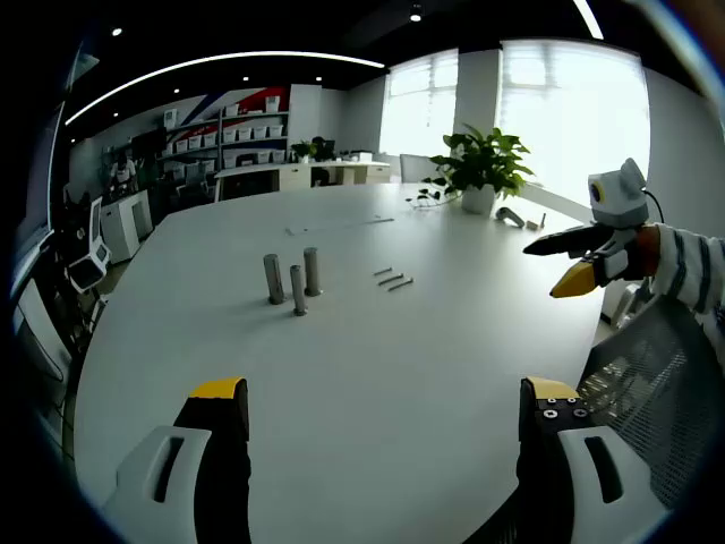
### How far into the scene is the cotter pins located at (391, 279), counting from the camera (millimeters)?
Around 373 millimeters

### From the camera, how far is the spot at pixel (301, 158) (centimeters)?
Around 311.4 centimeters

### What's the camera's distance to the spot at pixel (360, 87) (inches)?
Around 159.6 inches

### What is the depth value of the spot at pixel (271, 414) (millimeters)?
Around 162 millimeters

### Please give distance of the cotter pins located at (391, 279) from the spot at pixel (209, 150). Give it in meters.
Around 5.955 meters

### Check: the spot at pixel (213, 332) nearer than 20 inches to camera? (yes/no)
Yes

